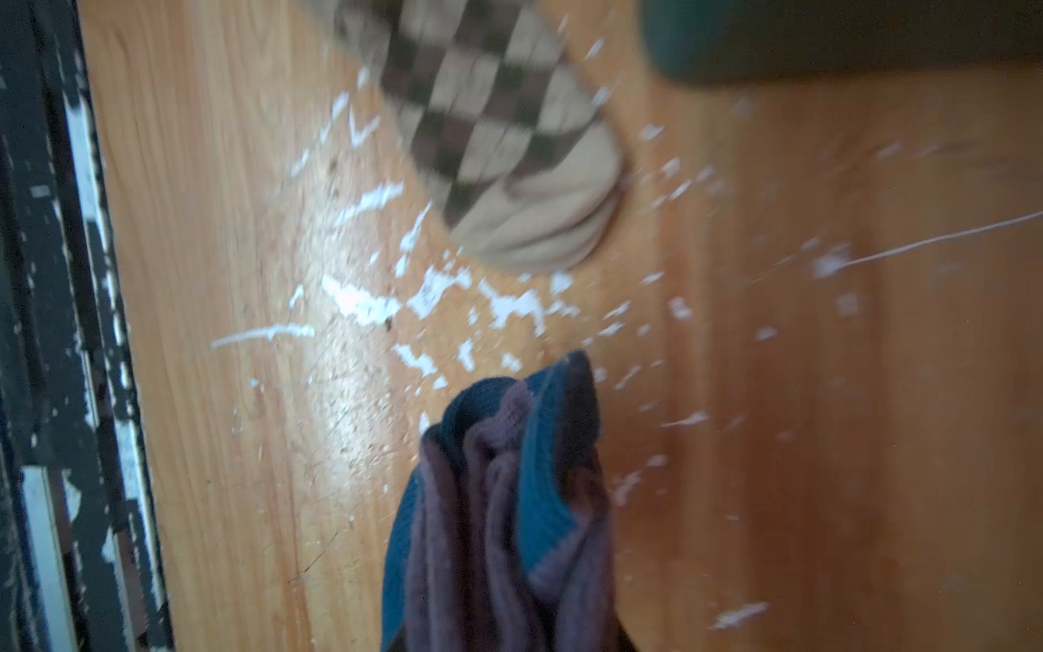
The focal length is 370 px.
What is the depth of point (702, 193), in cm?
17.6
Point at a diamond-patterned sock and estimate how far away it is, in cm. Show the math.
Position in the image: (512, 145)
Edges: (409, 150), (562, 54)
Apparent size = √((562 - 409)² + (150 - 54)²) = 181 px
Physical size ≈ 7.7 cm
Depth = focal length × physical size / apparent size = 370 × 7.7 / 181 = 15.7 cm
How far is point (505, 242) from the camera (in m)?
0.152
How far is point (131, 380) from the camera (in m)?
0.181
